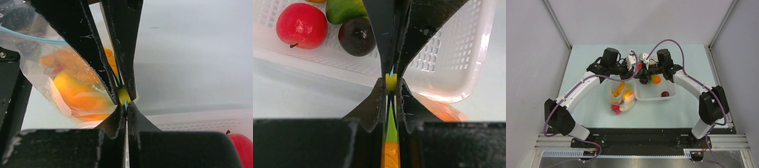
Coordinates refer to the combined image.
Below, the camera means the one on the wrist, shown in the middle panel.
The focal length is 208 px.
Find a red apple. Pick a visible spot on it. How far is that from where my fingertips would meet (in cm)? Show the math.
Where the fingertips would meet: at (391, 82), depth ~ 14.9 cm
Red apple: at (301, 25), depth ~ 31.3 cm
Forward = object depth - fingertip depth = 31.3 - 14.9 = 16.4 cm
Right of the fingertips ~ -13.8 cm
Down from the fingertips ~ -6.6 cm
Total distance = sqrt(forward**2 + right**2 + down**2) = sqrt(16.4**2 + (-13.8)**2 + (-6.6)**2) = 22.4 cm
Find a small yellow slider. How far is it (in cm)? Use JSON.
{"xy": [391, 81], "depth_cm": 13.7}
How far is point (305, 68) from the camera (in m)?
0.281
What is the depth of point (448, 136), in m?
0.032
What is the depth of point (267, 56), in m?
0.286
